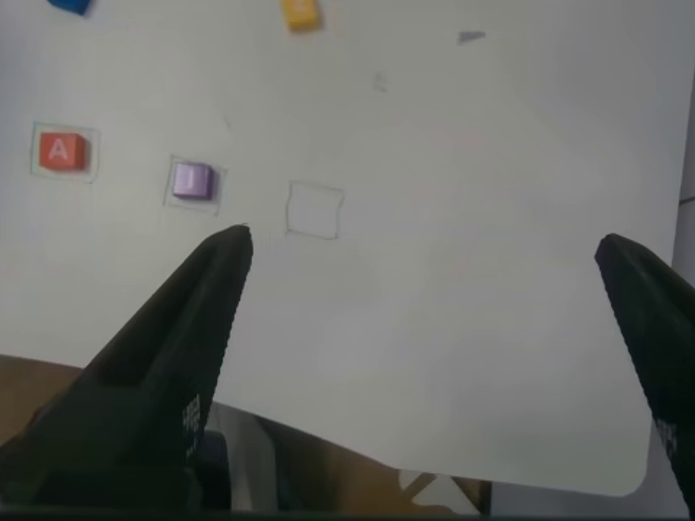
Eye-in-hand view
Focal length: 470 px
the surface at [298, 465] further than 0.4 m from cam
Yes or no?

yes

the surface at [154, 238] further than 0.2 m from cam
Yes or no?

yes

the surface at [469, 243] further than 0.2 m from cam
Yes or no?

yes

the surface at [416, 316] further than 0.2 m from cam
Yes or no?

yes

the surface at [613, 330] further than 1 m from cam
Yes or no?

no

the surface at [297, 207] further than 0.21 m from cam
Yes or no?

yes

